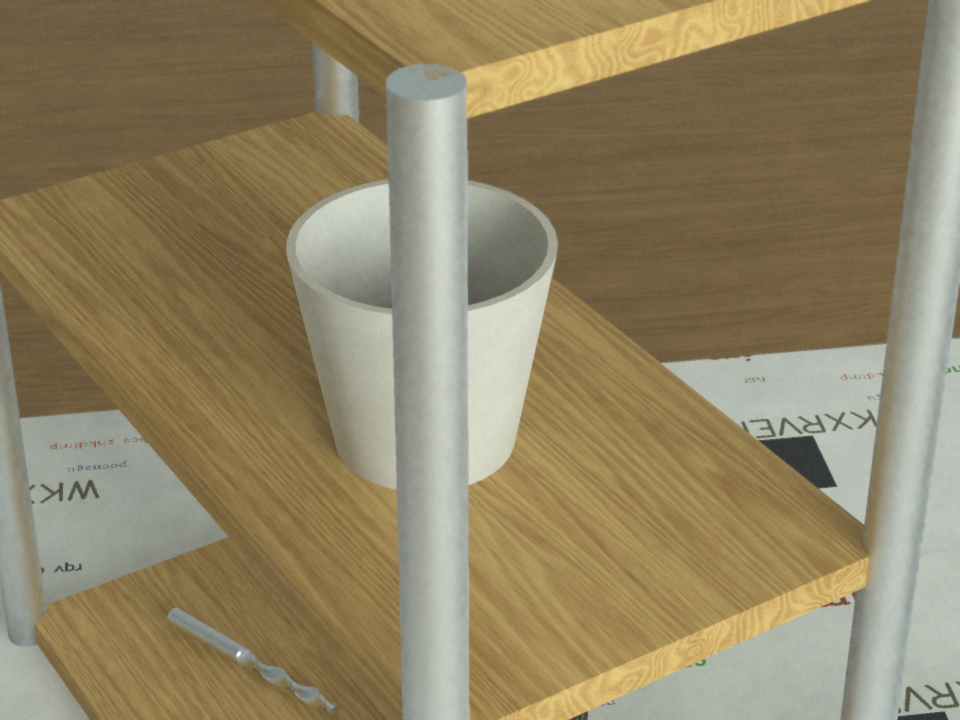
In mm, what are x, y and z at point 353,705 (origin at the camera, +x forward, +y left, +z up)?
(935, 54, -147)

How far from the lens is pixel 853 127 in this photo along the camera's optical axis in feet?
9.968

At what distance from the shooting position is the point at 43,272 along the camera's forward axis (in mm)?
831

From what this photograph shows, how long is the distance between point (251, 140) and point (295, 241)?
0.749ft

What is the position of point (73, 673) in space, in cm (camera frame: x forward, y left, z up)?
(95.2, 17.6, -13.6)

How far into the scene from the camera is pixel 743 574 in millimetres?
682

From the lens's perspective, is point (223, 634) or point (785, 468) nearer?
point (785, 468)

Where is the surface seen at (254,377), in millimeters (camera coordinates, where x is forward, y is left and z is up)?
(773, 79, -6)

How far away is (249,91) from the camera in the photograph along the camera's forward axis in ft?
10.267

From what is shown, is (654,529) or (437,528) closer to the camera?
(437,528)

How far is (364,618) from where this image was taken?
665mm

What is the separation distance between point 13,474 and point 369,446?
0.278 meters

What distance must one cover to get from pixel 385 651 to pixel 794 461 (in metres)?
0.487

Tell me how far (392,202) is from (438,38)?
0.041 meters

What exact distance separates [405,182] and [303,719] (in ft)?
1.525

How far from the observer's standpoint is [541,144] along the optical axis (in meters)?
2.997

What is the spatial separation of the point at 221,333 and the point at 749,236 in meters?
2.048

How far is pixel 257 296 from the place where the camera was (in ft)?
2.681

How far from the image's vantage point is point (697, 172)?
2.932 meters

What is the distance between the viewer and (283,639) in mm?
971

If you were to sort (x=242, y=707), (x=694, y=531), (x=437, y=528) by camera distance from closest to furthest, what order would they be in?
(x=437, y=528) < (x=694, y=531) < (x=242, y=707)

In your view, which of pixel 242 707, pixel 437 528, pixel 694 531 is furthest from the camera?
pixel 242 707

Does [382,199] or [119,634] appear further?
[119,634]
